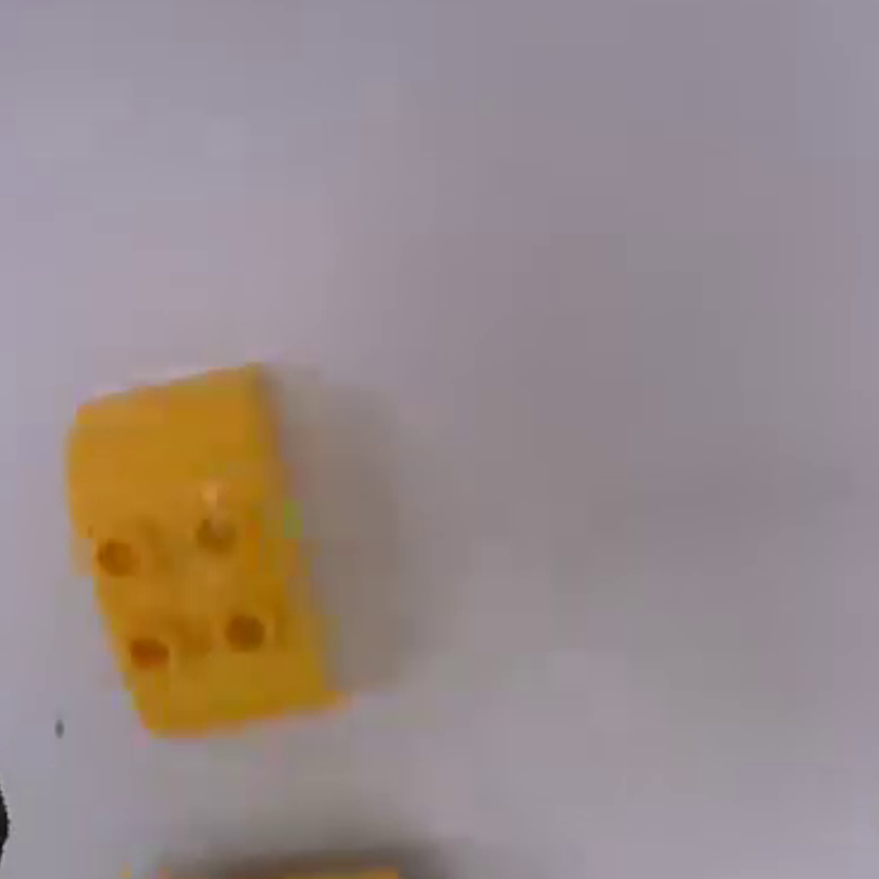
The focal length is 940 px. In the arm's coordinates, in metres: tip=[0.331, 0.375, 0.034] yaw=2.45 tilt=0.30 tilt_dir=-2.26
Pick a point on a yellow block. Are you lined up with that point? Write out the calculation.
Yellow block: pixel (184, 518)
Going straight down, the gripper lands at: (446, 577)
Gap right in the image: about -0.039 m
Gap up in the image: about 0.017 m
Image right, in the arm's axes = (cos(yaw), sin(yaw)) = (cos(2.45), sin(2.45)) = (-0.770, 0.638)
Image up, in the arm's axes = (-sin(yaw), cos(yaw)) = (-0.638, -0.770)
Move = gap right * image right + gap up * image up = -0.039 * (-0.770, 0.638) + 0.017 * (-0.638, -0.770) = (0.019, -0.038) m
New position = tip + move = (0.331, 0.375) + (0.019, -0.038) = (0.350, 0.337) m
Distance to move = sqrt(0.019^2 + (-0.038)^2) = 0.042 m
Lined up (within 0.02 m)? 0.042 >= 0.02, so no
